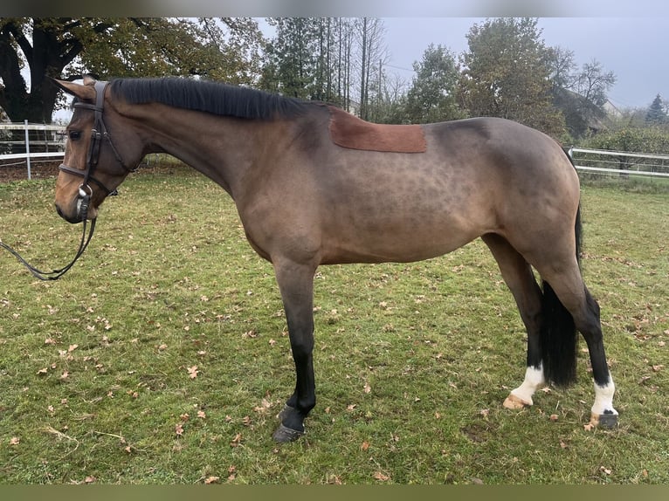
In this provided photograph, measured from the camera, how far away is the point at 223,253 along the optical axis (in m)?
7.14

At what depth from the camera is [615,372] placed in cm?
364

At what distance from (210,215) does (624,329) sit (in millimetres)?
8490

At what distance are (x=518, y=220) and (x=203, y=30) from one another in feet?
55.5

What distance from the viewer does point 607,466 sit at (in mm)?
2547

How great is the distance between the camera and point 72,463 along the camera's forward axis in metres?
2.56

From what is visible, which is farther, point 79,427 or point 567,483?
point 79,427

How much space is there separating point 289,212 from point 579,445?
2.56 meters

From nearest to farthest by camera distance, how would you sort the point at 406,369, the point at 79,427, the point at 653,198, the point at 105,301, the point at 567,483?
1. the point at 567,483
2. the point at 79,427
3. the point at 406,369
4. the point at 105,301
5. the point at 653,198

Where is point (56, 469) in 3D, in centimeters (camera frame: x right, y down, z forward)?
(-179, 141, 252)

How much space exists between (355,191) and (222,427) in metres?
1.98

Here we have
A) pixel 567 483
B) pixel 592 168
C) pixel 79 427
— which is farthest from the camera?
pixel 592 168

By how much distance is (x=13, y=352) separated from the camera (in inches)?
150

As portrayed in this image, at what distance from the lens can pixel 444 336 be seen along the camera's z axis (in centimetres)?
431

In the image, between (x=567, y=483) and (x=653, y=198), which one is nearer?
(x=567, y=483)

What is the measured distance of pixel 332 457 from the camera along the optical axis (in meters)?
2.63

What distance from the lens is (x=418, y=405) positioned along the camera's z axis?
317 cm

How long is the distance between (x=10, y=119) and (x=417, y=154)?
62.4 feet

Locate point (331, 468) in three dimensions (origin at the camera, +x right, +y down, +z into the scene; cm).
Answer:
(-2, 141, 254)

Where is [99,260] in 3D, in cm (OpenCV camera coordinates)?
(-389, 17, 647)

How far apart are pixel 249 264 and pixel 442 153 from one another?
4580 millimetres

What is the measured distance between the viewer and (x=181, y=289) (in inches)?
218

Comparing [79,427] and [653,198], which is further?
[653,198]
